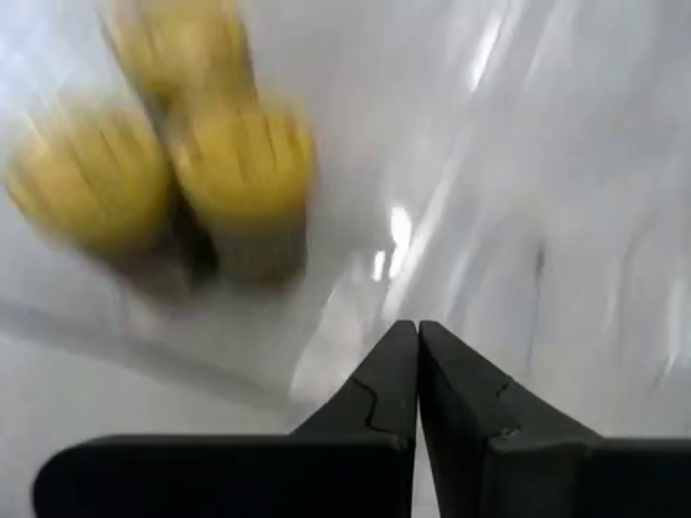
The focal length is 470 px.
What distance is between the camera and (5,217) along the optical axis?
0.863 ft

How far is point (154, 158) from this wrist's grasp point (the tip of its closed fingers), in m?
0.117

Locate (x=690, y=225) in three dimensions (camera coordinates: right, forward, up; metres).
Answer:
(0.237, 0.303, 0.023)

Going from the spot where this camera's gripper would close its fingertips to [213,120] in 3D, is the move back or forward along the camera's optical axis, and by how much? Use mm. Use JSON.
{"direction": "forward", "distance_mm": 64}

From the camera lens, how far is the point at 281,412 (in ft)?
0.803

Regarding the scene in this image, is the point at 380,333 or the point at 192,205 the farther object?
the point at 380,333

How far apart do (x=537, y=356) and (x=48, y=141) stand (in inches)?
10.06

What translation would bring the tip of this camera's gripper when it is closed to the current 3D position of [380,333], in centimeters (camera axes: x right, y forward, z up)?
(0.2, 15.3, -2.2)

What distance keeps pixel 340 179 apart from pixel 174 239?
0.118 m

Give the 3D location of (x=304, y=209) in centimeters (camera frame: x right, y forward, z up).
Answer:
(-1.6, 18.2, 1.9)

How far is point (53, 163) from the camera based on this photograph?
6.32 inches

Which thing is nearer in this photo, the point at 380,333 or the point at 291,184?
the point at 291,184

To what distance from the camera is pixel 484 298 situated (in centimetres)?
27.3

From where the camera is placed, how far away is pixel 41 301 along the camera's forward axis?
0.252 m

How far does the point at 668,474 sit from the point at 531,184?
291mm

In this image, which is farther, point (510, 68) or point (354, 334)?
point (510, 68)

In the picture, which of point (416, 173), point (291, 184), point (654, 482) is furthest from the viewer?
point (416, 173)

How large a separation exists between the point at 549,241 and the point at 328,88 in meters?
0.172

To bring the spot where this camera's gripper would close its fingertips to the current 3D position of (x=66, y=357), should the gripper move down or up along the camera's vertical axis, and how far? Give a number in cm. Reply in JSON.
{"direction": "down", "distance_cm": 3.0}

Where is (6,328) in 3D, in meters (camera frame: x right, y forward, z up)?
(-0.172, 0.246, -0.036)

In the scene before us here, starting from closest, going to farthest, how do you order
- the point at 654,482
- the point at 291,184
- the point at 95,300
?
1. the point at 654,482
2. the point at 291,184
3. the point at 95,300

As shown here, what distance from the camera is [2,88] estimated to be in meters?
0.285

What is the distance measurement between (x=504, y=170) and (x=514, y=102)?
5.5cm

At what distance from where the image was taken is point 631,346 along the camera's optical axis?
27.4 cm

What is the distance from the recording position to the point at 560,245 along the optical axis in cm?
28.9

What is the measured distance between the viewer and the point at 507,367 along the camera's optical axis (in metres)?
0.262

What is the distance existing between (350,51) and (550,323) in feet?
0.721
